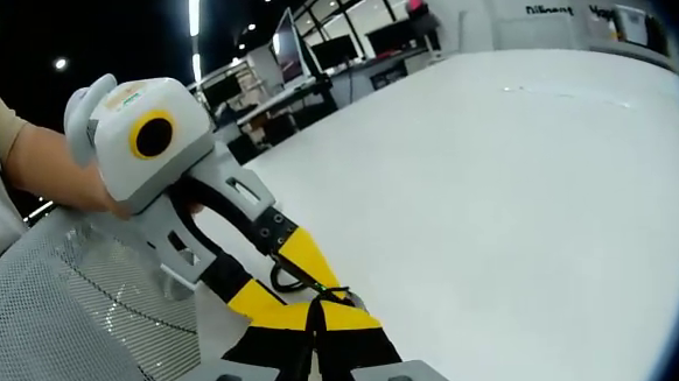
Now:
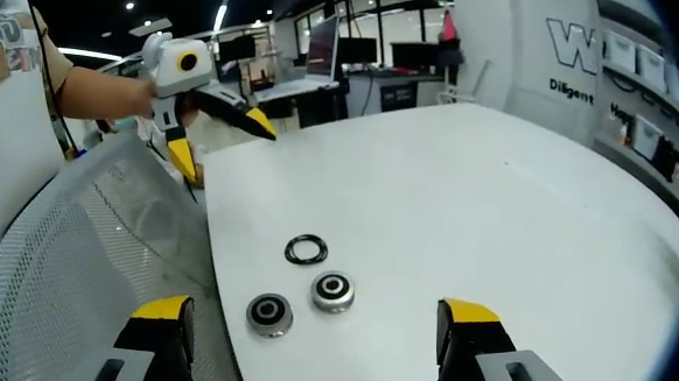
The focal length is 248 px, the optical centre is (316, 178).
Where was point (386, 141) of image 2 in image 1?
[382, 114]
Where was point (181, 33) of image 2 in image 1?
hidden
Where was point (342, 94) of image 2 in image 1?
[326, 90]
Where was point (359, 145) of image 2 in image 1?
[353, 128]
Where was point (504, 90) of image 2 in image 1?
[487, 34]
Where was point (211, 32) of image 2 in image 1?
[194, 83]
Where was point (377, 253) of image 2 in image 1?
[399, 243]
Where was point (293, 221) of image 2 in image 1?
hidden
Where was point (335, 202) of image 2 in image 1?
[333, 195]
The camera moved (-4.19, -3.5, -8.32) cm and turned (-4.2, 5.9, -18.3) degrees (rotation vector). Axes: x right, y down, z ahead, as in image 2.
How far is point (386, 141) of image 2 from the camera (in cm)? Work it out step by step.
Same point in image 1: (382, 114)
Lens distortion: small
Without the rotation = (382, 114) rotated by (4.2, -5.9, 18.3) degrees = (376, 116)
Parallax in y = 116 - 141 = -25 px
Pixels from centre = 116 - 178 = -62 px
Depth = (focal length * move down - pixels from centre * move ahead) / parallax = (248 * (-3.5) - (-62) * (-8.32)) / (-25) = (-868 - 515.84) / (-25) = -1383.84 / (-25) = 55.4 cm
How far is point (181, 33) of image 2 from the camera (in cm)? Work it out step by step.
Same point in image 1: hidden, so can't triangulate
Estimated depth: about 369.5 cm
